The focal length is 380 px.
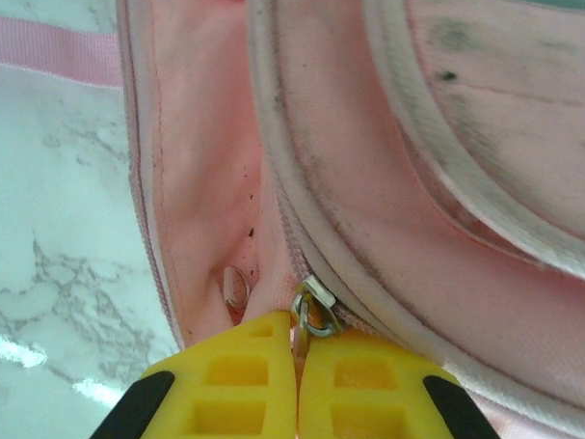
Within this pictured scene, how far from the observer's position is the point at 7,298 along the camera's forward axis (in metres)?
0.169

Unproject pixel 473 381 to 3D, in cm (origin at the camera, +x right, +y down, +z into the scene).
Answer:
(3.4, 3.1, 7.1)

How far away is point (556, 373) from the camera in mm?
74

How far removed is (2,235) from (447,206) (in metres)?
0.184

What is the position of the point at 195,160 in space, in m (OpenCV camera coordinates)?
(-0.032, -0.020, 0.126)

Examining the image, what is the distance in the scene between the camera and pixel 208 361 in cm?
6.9

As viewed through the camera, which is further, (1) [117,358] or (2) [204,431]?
(1) [117,358]

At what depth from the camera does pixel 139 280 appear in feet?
0.606

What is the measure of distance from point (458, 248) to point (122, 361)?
168 mm

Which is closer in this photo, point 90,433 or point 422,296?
point 422,296

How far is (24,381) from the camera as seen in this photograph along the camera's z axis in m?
0.172

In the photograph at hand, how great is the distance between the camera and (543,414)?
0.073m

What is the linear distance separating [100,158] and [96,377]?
10.5 cm

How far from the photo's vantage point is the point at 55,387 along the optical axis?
0.176 metres

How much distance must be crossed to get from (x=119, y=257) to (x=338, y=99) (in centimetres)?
14.0

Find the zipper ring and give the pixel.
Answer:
[315, 311]

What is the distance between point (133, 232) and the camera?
0.601 ft

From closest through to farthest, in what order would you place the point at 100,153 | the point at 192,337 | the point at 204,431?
the point at 204,431 → the point at 192,337 → the point at 100,153
